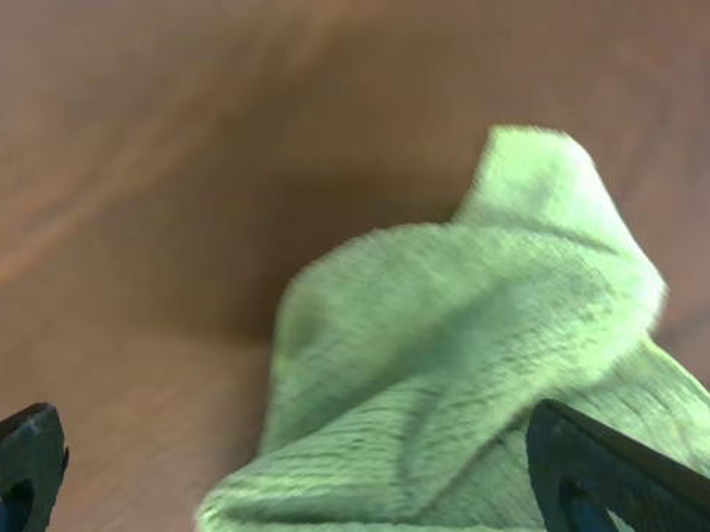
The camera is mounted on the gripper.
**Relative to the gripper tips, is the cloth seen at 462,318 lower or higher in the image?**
Higher.

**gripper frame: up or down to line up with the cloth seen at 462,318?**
Down.

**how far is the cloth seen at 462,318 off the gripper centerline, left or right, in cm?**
Right: 6.3 cm.

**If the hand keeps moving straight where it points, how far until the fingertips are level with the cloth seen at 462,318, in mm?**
Roughly 81 mm.

